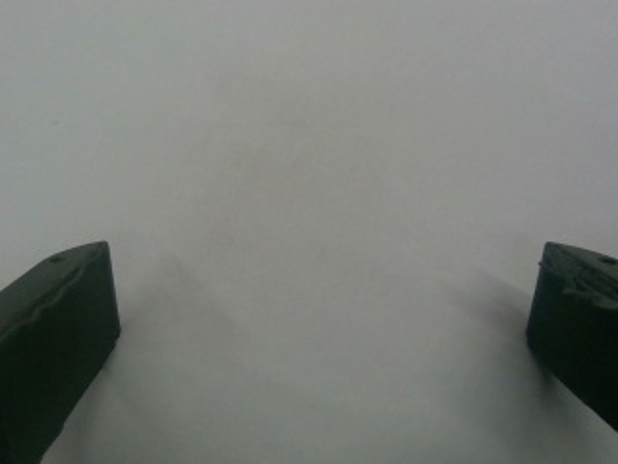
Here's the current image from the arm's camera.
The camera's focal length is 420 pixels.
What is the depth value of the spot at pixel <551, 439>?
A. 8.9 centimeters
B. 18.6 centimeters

A

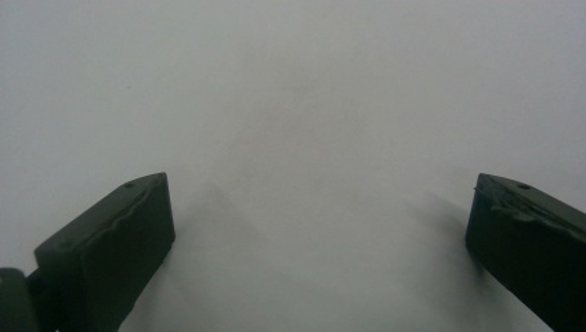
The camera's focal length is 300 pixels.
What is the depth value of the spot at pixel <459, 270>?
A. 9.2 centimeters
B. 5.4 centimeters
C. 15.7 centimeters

A

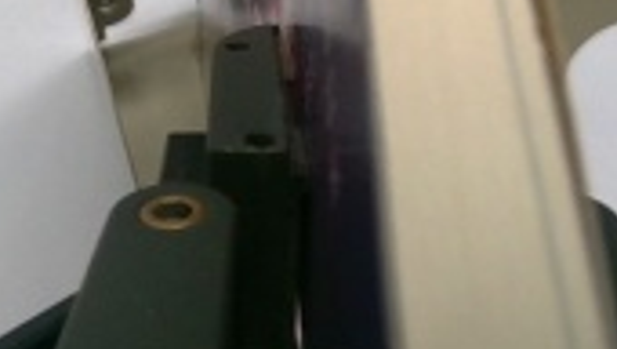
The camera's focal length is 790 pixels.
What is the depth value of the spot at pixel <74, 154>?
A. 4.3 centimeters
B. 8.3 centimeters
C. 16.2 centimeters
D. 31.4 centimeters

D

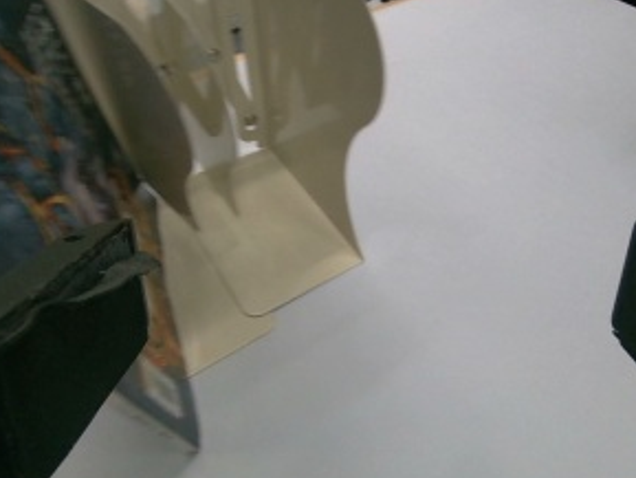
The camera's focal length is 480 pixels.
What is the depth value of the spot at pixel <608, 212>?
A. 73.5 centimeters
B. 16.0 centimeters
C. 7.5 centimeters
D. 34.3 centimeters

D

